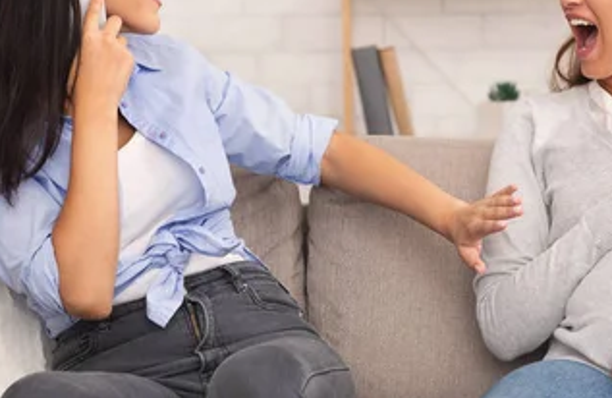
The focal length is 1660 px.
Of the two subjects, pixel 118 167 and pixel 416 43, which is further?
pixel 416 43

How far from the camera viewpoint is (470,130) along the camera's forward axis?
4540mm

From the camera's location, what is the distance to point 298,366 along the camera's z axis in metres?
2.07

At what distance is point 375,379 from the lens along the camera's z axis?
99.8 inches

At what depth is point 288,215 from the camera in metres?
2.64

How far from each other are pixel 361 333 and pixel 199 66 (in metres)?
0.48

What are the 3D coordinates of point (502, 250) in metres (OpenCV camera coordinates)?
(0.28, 0.07, 2.40)

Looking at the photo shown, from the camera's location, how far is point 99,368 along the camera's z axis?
228cm

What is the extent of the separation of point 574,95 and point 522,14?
198cm

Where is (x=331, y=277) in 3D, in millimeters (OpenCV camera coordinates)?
(39, 122, 2594)

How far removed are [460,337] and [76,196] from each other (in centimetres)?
66

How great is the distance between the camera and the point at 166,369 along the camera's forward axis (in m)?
2.24

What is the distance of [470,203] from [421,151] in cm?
25

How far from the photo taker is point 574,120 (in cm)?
250

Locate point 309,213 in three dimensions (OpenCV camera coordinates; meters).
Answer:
(0.01, 0.02, 2.66)

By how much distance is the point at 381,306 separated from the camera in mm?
2555

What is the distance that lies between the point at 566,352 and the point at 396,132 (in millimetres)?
1508

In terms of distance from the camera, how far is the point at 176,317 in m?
2.28

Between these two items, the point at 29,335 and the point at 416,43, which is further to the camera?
the point at 416,43

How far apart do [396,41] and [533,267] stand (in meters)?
2.25

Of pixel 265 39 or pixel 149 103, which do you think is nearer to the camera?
pixel 149 103
